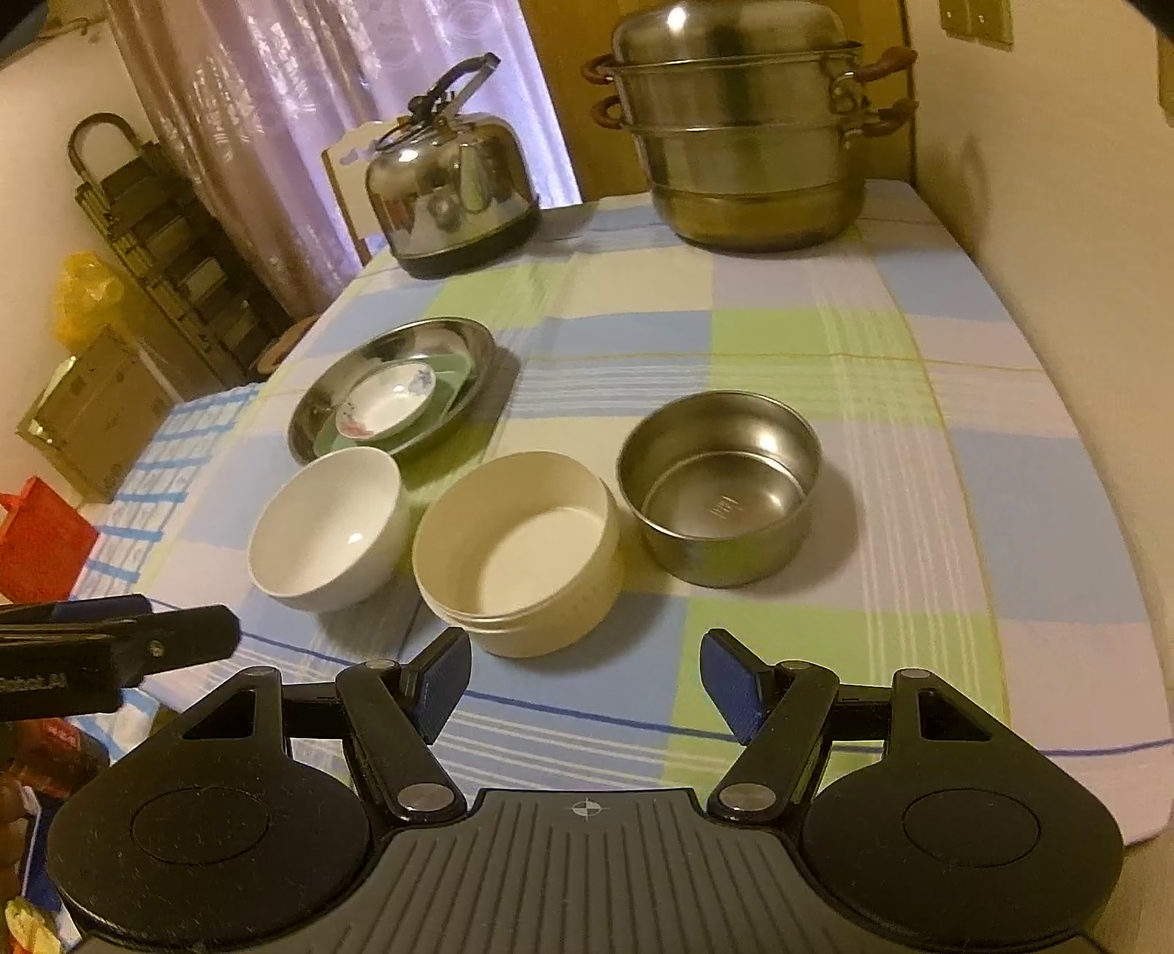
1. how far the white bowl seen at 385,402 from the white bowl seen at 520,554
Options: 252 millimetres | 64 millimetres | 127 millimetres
252 millimetres
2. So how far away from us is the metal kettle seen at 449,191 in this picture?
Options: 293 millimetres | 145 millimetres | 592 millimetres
592 millimetres
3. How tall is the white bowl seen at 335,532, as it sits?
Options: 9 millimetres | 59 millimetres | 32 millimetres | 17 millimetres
59 millimetres
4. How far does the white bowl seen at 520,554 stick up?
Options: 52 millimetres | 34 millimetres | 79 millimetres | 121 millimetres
52 millimetres
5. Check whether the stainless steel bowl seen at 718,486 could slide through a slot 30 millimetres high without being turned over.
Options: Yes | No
No
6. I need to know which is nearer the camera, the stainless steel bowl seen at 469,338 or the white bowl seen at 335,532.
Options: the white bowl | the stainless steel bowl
the white bowl
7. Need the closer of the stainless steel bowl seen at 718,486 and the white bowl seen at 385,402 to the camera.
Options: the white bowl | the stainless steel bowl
the stainless steel bowl
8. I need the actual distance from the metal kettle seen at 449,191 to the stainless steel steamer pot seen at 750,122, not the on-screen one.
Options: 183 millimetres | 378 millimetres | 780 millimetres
378 millimetres
